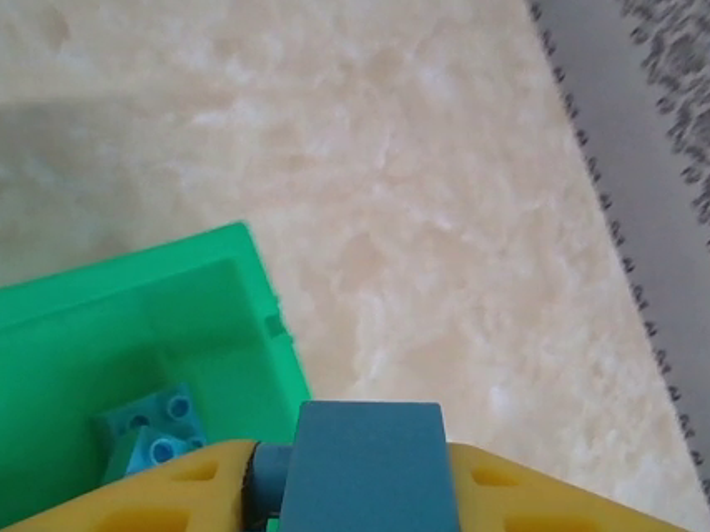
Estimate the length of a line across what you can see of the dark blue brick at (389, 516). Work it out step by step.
Real size ≈ 1.9 cm
Edges: (280, 516), (458, 516)
Size in pixels = 458 − 280 = 178 px
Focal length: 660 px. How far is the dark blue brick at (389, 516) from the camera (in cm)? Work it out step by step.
Depth = focal length × real size / size in pixels = 660 × 1.9 / 178 = 7.0 cm
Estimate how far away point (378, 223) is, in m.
0.36
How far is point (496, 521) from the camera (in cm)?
6.9
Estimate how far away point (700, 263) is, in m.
0.53
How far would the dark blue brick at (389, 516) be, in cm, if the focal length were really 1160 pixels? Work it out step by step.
Depth = focal length × real size / size in pixels = 1160 × 1.9 / 178 = 12.4 cm
